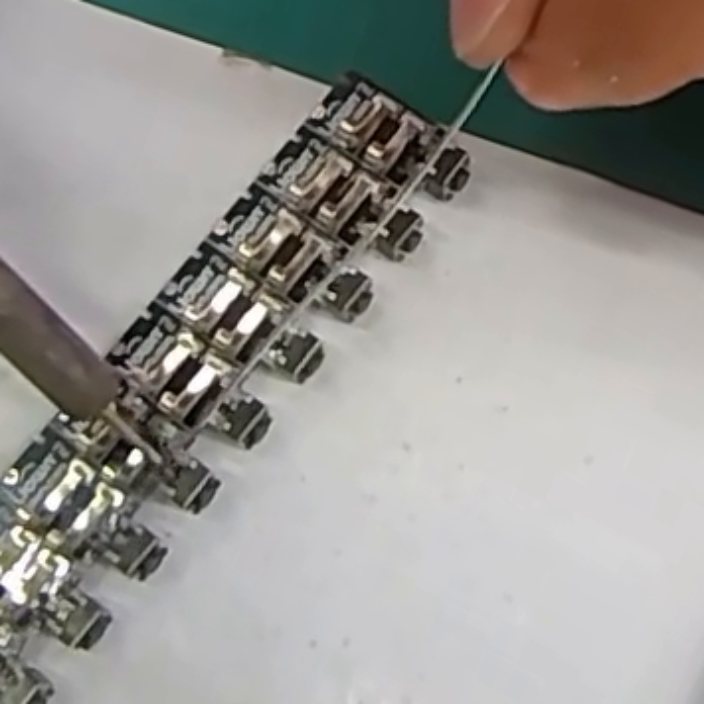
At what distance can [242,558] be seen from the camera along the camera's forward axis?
0.152m

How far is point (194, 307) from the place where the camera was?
6.14 inches

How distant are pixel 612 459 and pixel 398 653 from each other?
0.039m

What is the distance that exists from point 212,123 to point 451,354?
0.157 ft

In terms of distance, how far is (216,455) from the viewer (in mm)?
155

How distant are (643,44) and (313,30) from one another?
0.068 meters

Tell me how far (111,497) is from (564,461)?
6.1 centimetres

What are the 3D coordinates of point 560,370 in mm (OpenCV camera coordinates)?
(29, 2, 159)

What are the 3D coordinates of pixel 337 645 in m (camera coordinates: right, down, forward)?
(-0.002, 0.038, 0.151)

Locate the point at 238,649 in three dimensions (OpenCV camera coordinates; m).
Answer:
(-0.015, 0.039, 0.150)

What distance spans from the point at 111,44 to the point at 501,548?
0.299ft

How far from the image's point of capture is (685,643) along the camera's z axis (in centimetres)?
15.4

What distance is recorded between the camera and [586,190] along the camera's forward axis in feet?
0.533

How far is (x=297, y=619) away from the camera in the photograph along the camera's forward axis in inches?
5.97

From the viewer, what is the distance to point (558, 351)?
15.9 centimetres

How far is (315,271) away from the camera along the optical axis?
0.511 feet

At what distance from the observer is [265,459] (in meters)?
0.155

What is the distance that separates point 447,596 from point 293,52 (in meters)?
0.080
